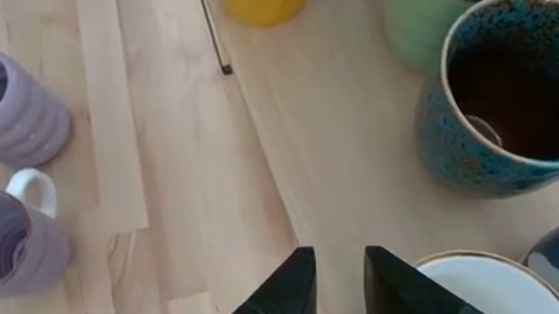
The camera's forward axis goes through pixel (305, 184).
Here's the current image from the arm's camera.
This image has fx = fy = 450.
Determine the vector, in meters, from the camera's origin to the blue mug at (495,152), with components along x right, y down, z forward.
[0.093, -0.016, 0.215]

